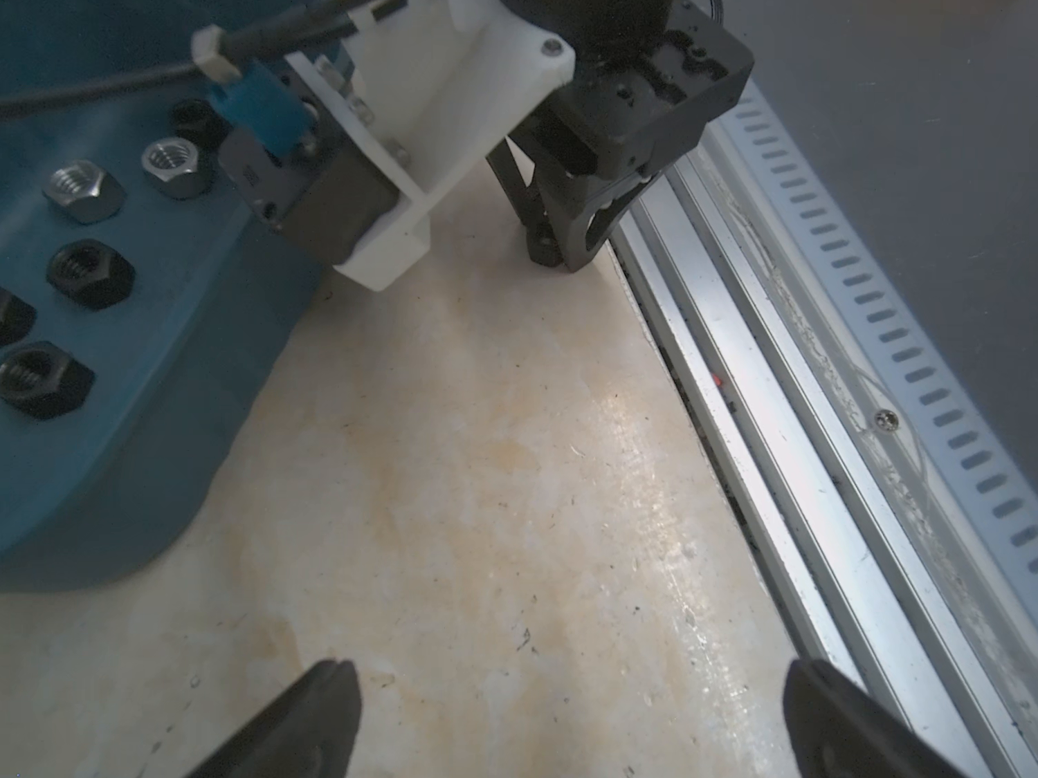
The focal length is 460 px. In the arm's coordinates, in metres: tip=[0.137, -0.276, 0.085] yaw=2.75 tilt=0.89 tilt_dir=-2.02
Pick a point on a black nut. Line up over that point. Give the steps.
Black nut: at (41, 380)
Spot straight below the gripper: (542, 656)
Error right in the image ≈ -0.192 m
Error up in the image ≈ 0.088 m
Image right, in the arm's axes = (cos(yaw), sin(yaw)) = (cos(2.75), sin(2.75)) = (-0.924, 0.382)
Image up, in the arm's axes = (-sin(yaw), cos(yaw)) = (-0.382, -0.924)
Move = error right · image right + error up · image up = -0.192 · (-0.924, 0.382) + 0.088 · (-0.382, -0.924) = (0.144, -0.155) m
Target = tip + move = (0.137, -0.276) + (0.144, -0.155) = (0.281, -0.431) m
Distance to move = √(0.144² + (-0.155)²) = 0.212 m
Lined up before moving (within 0.02 m)? 0.212 ≥ 0.02, so no
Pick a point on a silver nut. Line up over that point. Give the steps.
Silver nut: at (82, 187)
Spot straight below the gripper: (542, 656)
Error right in the image ≈ -0.208 m
Error up in the image ≈ 0.177 m
Image right, in the arm's axes = (cos(yaw), sin(yaw)) = (cos(2.75), sin(2.75)) = (-0.924, 0.382)
Image up, in the arm's axes = (-sin(yaw), cos(yaw)) = (-0.382, -0.924)
Move = error right · image right + error up · image up = -0.208 · (-0.924, 0.382) + 0.177 · (-0.382, -0.924) = (0.125, -0.243) m
Target = tip + move = (0.137, -0.276) + (0.125, -0.243) = (0.262, -0.519) m
Distance to move = √(0.125² + (-0.243)²) = 0.273 m
Lined up before moving (within 0.02 m)? 0.273 ≥ 0.02, so no
